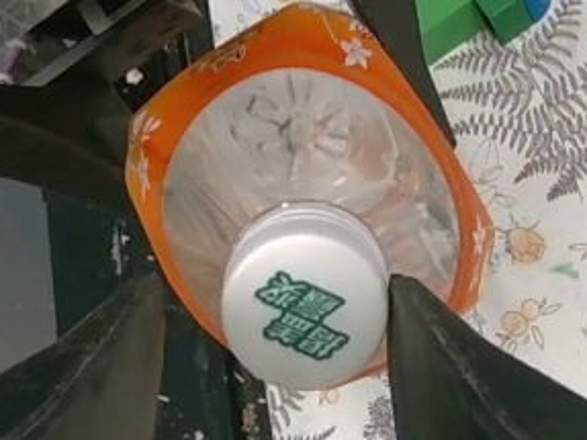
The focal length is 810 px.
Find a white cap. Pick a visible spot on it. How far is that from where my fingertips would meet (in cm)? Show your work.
Where the fingertips would meet: at (275, 292), depth ~ 14.9 cm
White cap: at (307, 277), depth ~ 13.8 cm
Forward = object depth - fingertip depth = 13.8 - 14.9 = -1.1 cm
Right of the fingertips ~ 0.6 cm
Down from the fingertips ~ -0.4 cm
Straight-line distance = sqrt(forward**2 + right**2 + down**2) = sqrt((-1.1)**2 + 0.6**2 + (-0.4)**2) = 1.3 cm
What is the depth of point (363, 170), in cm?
17.9
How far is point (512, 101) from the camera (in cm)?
42.1
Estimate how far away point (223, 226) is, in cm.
18.5
